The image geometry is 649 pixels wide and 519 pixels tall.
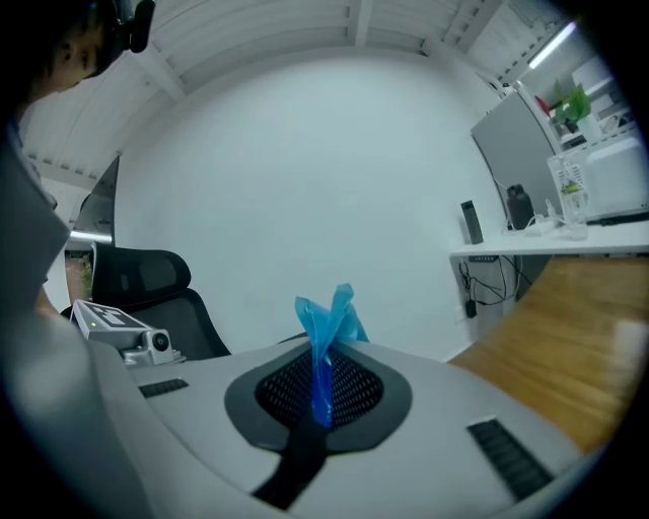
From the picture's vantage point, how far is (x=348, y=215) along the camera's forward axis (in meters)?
0.684

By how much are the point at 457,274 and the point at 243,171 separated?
1.269m

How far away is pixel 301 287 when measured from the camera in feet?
2.244

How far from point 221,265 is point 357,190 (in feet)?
2.504

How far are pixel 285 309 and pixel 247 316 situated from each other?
7.93 inches

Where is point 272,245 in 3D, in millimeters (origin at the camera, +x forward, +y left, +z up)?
(685, 238, 53)

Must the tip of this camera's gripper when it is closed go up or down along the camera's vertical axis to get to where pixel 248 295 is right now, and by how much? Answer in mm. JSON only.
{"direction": "down", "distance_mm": 132}

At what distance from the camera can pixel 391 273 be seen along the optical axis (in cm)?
68.4

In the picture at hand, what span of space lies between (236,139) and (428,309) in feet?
4.619

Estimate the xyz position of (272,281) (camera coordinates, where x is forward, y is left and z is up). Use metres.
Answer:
(0.685, 0.239, -0.112)

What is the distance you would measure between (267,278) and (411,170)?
2.988ft

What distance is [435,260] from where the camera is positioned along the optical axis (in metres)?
0.682

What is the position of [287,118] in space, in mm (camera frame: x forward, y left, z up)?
(680, 207, 792)

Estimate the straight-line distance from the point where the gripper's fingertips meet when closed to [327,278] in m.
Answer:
0.579

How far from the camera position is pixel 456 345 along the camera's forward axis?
0.667m

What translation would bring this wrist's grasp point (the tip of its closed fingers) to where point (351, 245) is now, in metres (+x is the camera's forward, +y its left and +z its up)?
(0.578, -0.131, 0.105)

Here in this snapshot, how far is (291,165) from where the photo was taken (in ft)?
2.242

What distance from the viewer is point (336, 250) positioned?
0.684 m

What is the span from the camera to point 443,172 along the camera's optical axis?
26.69 inches

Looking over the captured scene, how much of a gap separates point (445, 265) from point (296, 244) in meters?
0.769

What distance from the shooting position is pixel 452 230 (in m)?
0.680

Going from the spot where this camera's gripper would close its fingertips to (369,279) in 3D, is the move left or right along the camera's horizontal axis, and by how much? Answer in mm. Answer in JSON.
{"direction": "right", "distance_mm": 217}
